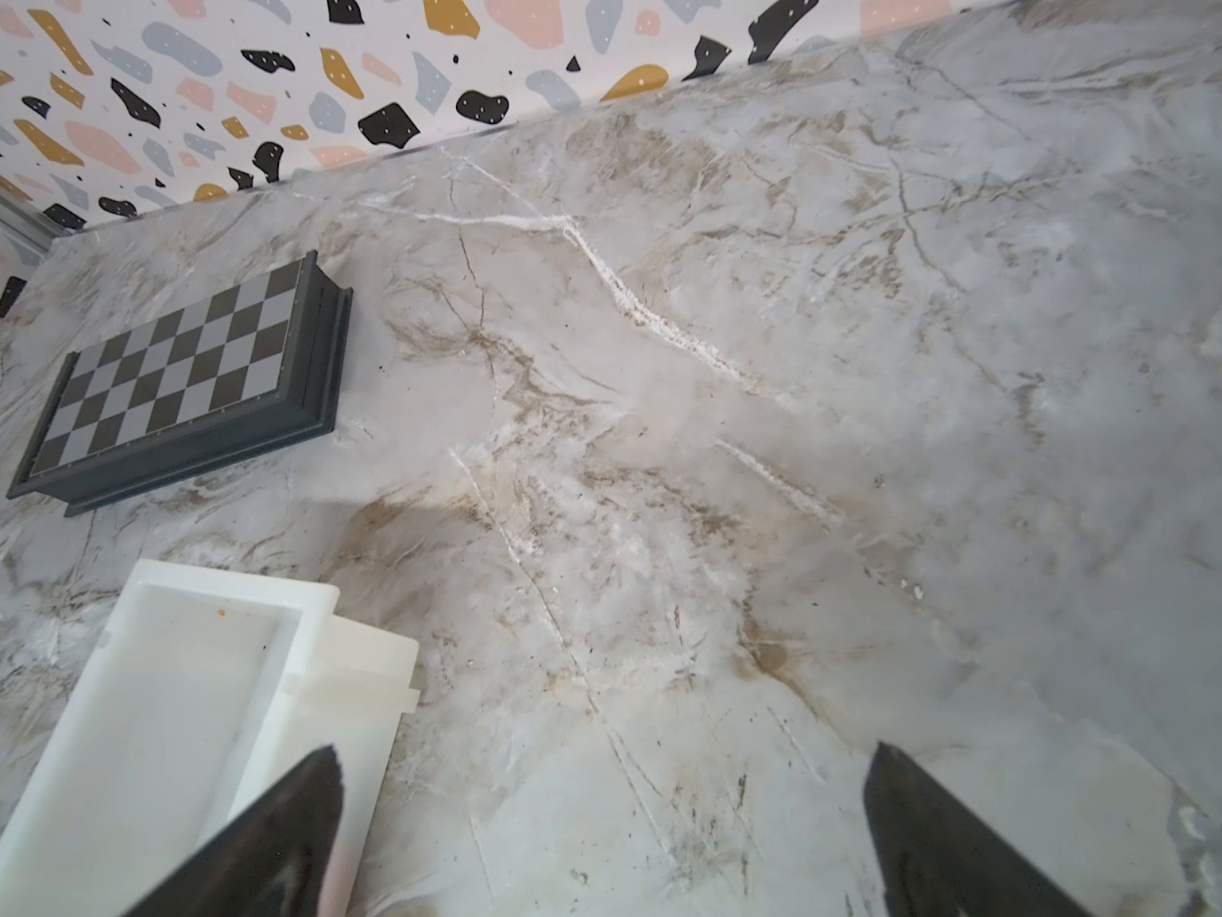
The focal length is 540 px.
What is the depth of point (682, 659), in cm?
23.1
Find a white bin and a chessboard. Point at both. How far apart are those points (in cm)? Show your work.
White bin: at (227, 677), depth ≈ 28.0 cm
Chessboard: at (211, 385), depth ≈ 35.7 cm
Difference in the image plane ≈ 16.8 cm
Depth difference = 35.7 - 28.0 = 7.7 cm
Total distance = √(difference in the image plane² + depth difference²) = √(16.8² + 7.7²) = 18.5 cm
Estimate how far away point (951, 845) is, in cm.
7.2
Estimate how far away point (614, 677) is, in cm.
23.6
